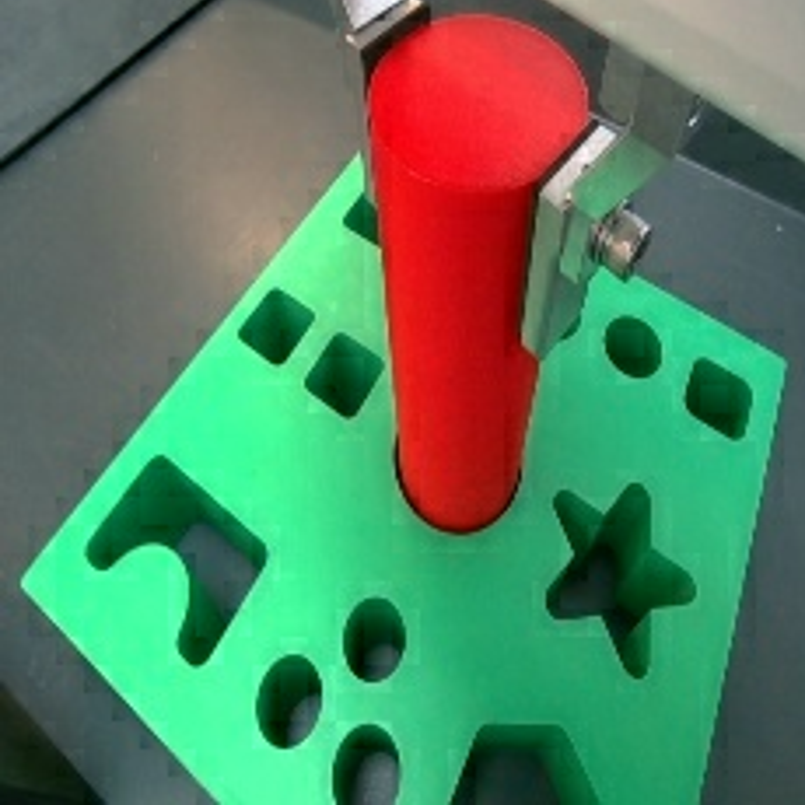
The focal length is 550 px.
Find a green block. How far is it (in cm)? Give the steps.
Pixel: (267, 659)
Endpoints: (147, 423), (726, 663)
Span in pixels = sqrt((726 - 147)^2 + (663 - 423)^2) = 627 px
Physical span ≈ 23.3 cm
Distance = focal length * physical span / span in pixels = 550 * 23.3 / 627 = 20.4 cm
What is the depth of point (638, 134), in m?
0.10
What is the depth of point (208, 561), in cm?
24.9
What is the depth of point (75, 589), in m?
0.20
